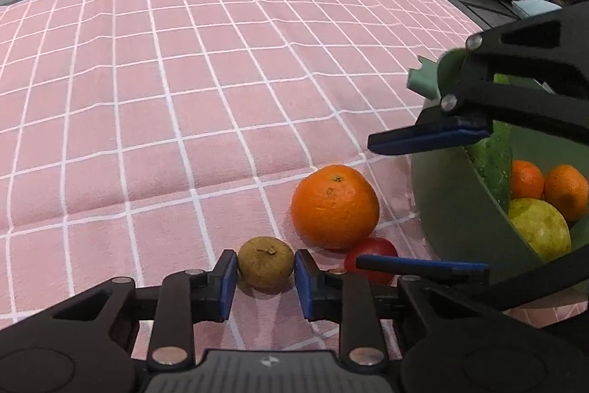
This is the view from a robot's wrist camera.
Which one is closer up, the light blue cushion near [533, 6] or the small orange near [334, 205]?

small orange

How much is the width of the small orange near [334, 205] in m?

0.045

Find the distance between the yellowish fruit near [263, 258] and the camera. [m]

0.157

